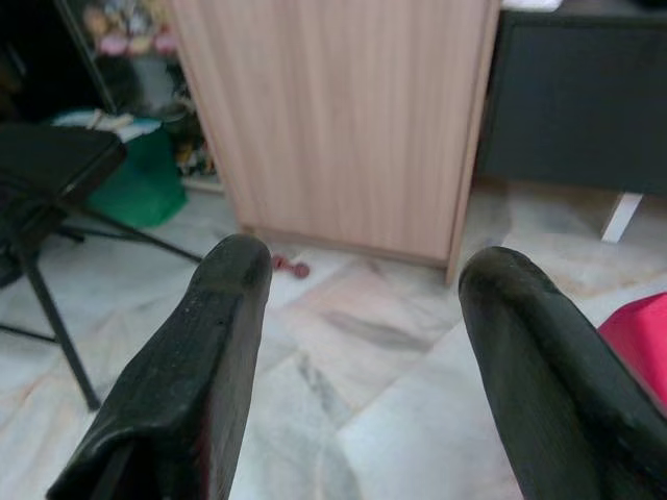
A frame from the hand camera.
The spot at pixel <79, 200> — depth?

79.3 centimeters

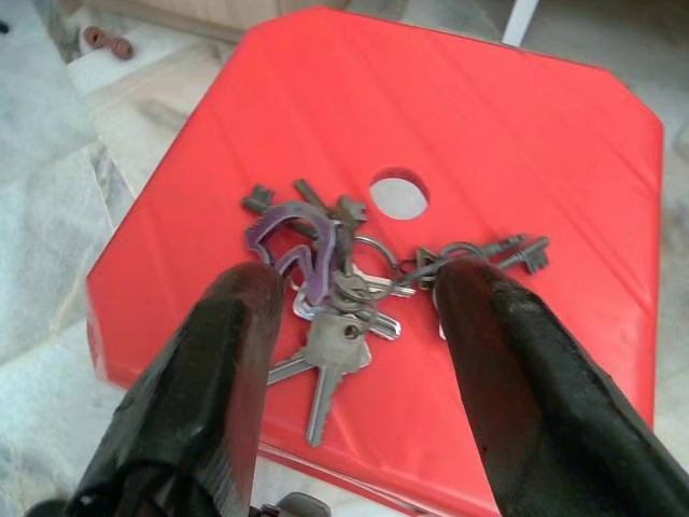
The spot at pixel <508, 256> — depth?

20.8 centimeters

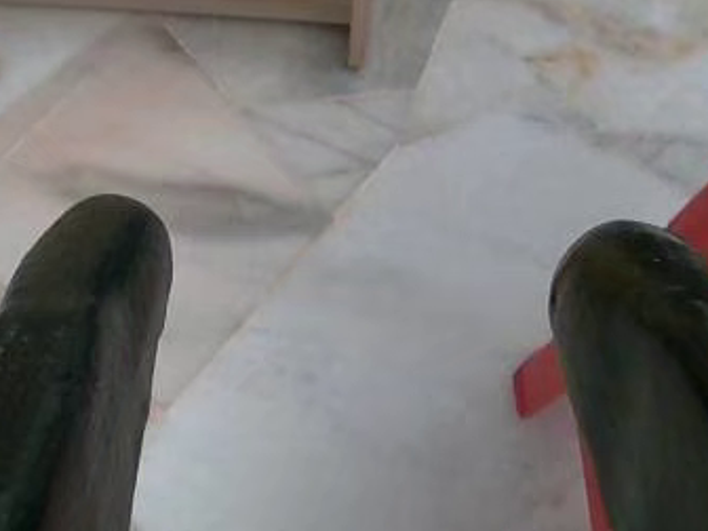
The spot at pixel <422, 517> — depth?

60.3 centimeters

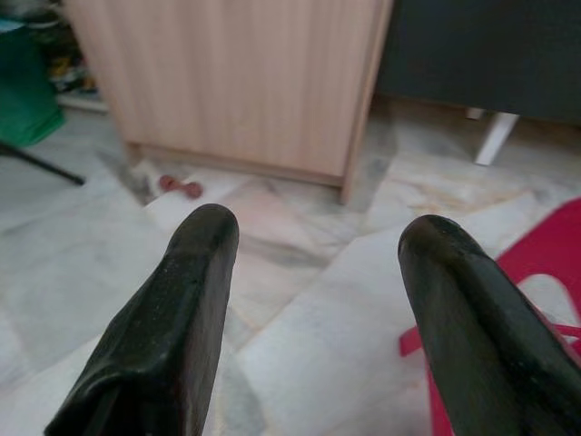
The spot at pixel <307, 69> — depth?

67.4 centimeters

